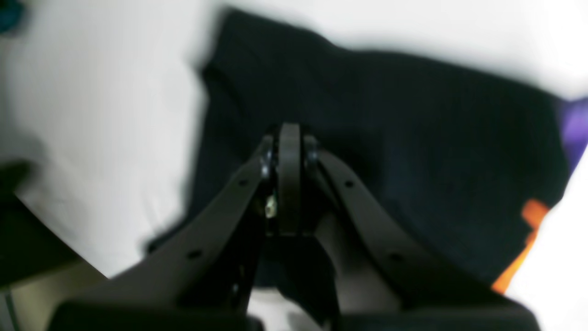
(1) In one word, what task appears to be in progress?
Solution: Folding
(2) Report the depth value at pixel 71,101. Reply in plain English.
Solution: The distance between the lens and pixel 71,101 is 285 millimeters.
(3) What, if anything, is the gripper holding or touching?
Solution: The gripper appears to be touching a dark piece of fabric.
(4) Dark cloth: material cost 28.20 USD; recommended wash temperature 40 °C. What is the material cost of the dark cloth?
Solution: The material cost of the dark cloth is 28.20 USD.
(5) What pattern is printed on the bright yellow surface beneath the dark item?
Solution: The surface is white, not yellow.
